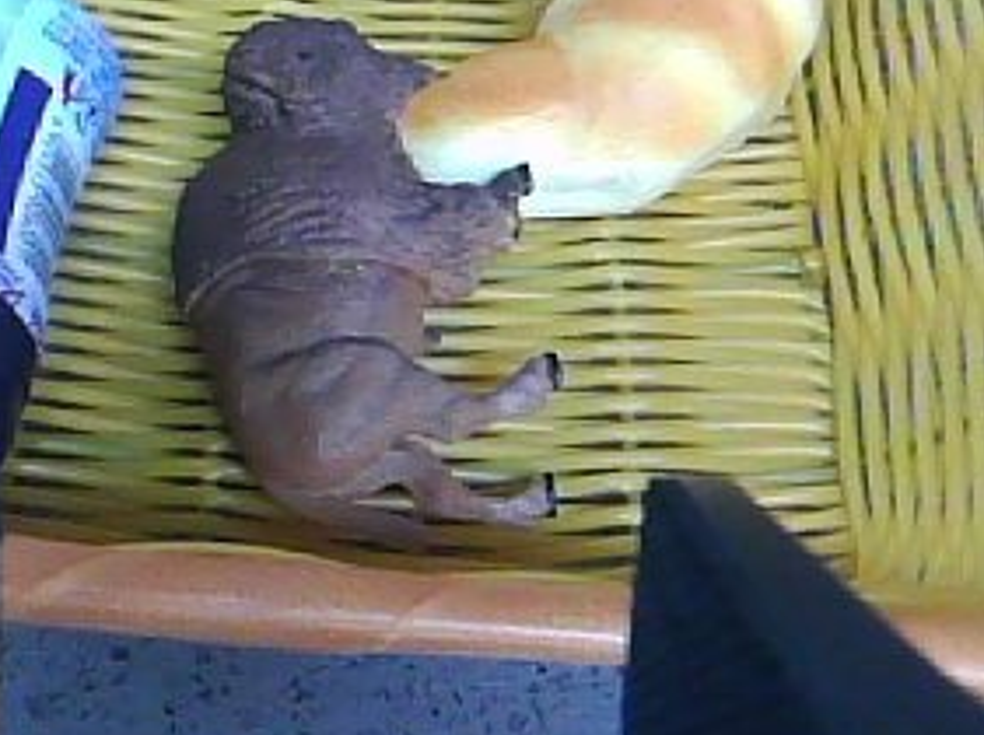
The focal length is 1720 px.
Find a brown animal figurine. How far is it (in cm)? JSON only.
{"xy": [316, 250], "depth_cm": 28.1}
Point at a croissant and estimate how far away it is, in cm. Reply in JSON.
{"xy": [674, 33], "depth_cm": 30.3}
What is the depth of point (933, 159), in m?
0.30
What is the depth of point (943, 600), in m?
0.23
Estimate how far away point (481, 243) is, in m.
0.29
